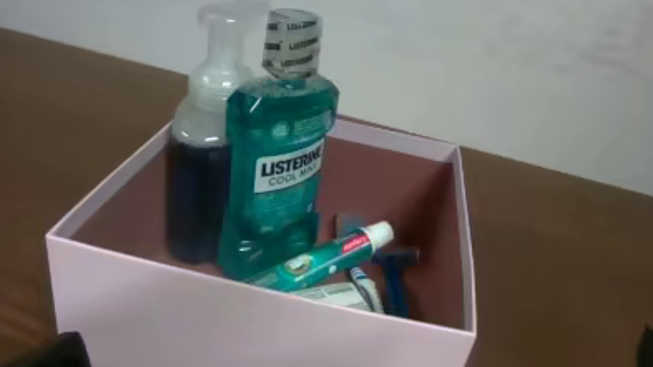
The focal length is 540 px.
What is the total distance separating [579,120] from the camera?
57.0cm

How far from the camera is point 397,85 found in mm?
611

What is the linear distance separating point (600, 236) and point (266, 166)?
34.4 cm

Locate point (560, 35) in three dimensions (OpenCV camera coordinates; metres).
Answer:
(0.240, -0.152, 0.535)

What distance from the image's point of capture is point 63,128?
51.5cm

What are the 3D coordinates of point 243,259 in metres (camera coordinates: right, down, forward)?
(-0.053, 0.049, 0.354)

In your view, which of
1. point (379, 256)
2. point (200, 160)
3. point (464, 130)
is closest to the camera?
point (200, 160)

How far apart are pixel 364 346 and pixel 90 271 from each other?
125mm

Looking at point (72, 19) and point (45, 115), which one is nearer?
point (45, 115)

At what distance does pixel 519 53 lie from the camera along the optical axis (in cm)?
55.5

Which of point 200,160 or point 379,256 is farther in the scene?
point 379,256

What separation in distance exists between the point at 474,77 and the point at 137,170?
0.398 m

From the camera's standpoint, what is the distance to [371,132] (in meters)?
0.395

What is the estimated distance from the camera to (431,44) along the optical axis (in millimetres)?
578

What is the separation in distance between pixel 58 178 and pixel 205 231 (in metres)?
0.161

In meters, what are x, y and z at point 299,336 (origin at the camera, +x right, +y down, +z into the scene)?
(-0.011, 0.067, 0.239)

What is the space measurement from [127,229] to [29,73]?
40.0cm

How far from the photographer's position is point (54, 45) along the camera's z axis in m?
0.693

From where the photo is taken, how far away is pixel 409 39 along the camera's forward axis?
0.582 meters

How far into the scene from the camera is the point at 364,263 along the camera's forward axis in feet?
1.328

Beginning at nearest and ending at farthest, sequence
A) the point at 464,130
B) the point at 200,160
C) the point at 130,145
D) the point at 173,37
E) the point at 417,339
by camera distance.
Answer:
the point at 417,339 → the point at 200,160 → the point at 130,145 → the point at 464,130 → the point at 173,37

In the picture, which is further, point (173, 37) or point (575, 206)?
point (173, 37)

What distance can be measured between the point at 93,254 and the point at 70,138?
0.998ft
